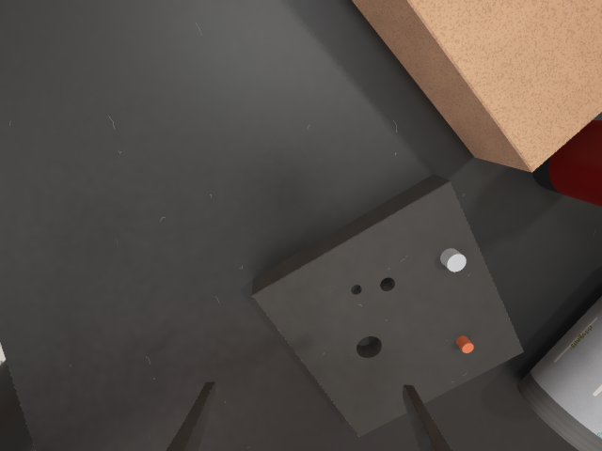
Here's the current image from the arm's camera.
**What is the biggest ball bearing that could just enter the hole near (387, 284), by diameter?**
1 cm

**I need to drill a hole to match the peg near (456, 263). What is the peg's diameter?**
1 cm

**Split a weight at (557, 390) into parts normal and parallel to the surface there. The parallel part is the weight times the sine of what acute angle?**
80°

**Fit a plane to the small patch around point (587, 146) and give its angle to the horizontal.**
90°

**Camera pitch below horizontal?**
70°

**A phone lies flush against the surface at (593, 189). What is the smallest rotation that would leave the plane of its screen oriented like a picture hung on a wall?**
0°

